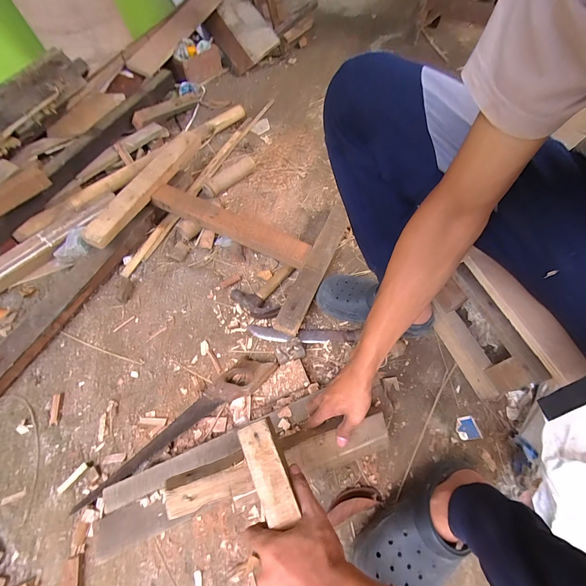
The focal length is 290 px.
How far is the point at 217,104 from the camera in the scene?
114.5 centimetres

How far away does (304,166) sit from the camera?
3.282 ft

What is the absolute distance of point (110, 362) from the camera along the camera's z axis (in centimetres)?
65.7

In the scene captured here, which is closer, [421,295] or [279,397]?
[421,295]

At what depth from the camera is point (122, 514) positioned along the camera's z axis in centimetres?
48.4

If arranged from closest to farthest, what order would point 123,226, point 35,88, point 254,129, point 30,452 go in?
point 30,452, point 123,226, point 35,88, point 254,129

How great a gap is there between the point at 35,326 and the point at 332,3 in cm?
271.3

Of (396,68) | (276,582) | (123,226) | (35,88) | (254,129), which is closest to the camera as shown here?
(276,582)

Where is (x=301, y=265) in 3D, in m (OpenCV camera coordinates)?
(0.022, -0.073, 0.767)

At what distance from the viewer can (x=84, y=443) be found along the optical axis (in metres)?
0.57

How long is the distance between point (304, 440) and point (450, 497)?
0.775 feet

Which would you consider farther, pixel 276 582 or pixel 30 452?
pixel 30 452

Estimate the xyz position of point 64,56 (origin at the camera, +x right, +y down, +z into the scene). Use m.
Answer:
(-0.666, -0.688, 0.844)

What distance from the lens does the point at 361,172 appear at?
41.3cm

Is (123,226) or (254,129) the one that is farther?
(254,129)

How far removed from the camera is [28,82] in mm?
810

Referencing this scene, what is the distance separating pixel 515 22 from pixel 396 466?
2.091ft

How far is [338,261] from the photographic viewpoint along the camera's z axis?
809 mm

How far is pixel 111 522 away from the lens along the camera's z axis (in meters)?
0.48

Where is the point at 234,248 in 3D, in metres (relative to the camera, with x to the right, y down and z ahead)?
(-0.167, -0.128, 0.826)

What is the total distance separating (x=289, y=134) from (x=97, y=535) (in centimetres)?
122.6

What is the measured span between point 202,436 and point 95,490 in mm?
203

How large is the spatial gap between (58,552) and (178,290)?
0.53 metres
